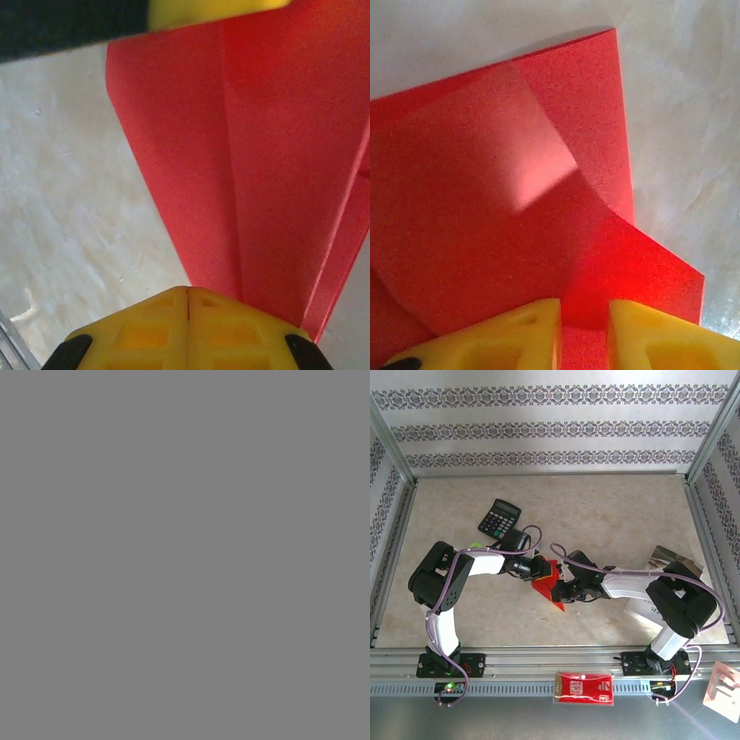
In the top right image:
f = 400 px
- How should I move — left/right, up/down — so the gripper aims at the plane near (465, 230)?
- left: 21 mm, up: 32 mm
